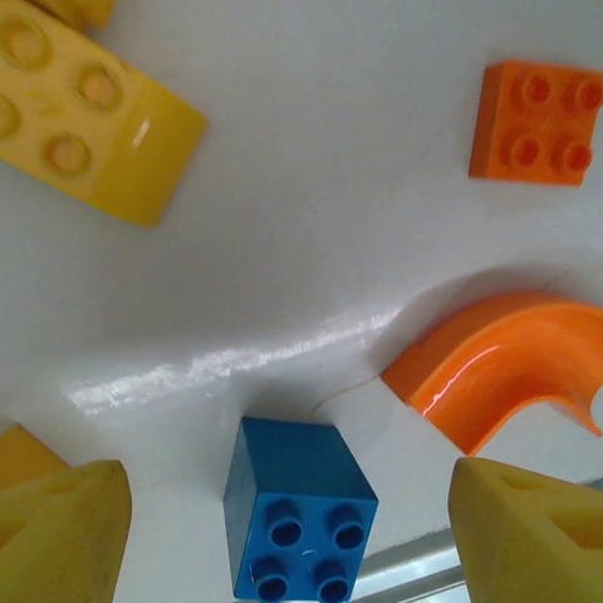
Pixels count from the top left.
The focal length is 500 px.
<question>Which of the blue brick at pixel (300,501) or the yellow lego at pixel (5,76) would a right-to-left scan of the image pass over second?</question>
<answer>The yellow lego.</answer>
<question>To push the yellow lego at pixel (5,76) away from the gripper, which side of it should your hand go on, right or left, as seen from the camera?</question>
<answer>Right.</answer>
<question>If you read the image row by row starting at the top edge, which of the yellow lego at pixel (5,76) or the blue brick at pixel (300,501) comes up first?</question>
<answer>The yellow lego.</answer>
